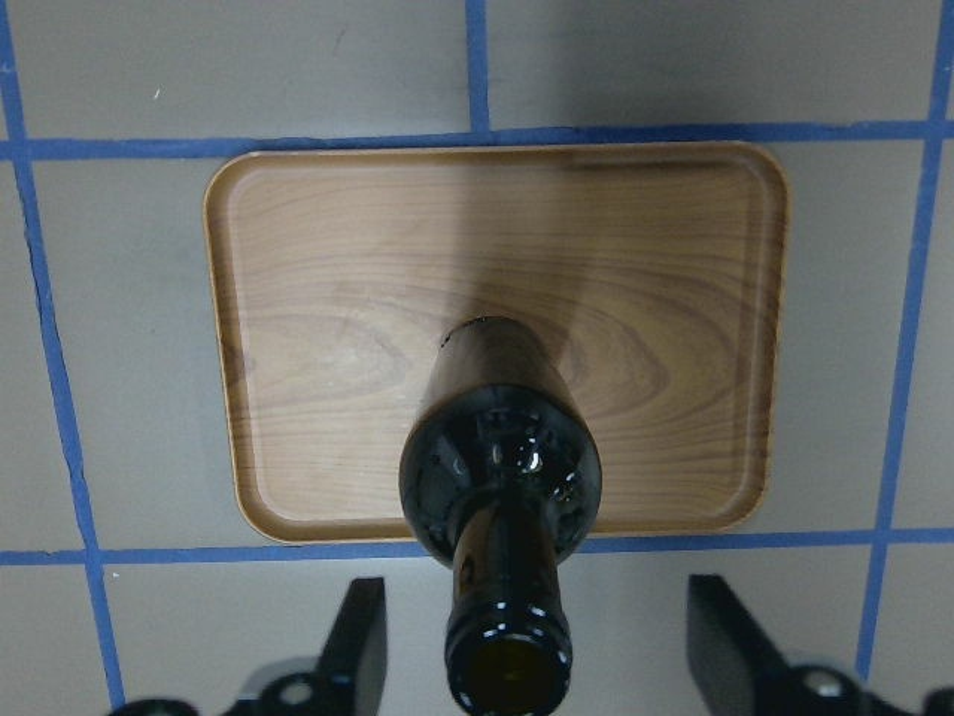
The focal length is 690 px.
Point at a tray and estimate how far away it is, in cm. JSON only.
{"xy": [637, 257], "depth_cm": 37.9}
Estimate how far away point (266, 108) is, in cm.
35.8
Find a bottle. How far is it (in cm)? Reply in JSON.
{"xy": [501, 481], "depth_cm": 21.3}
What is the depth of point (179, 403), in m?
0.397
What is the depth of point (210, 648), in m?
0.438
